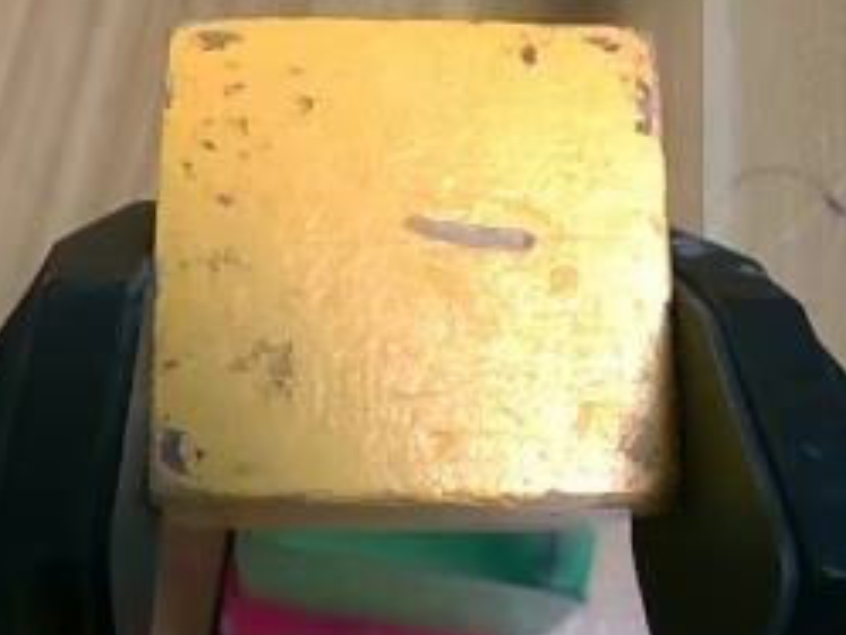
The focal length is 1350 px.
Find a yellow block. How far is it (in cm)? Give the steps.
Position in the image: (409, 208)
Edge pixels: (157, 273), (667, 273)
Size in pixels = 667 - 157 = 510 px
Actual size ≈ 4.1 cm
Distance = focal length · actual size / size in pixels = 1350 · 4.1 / 510 = 10.9 cm
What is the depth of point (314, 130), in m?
0.11
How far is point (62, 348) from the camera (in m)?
0.10
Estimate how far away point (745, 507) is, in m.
0.09
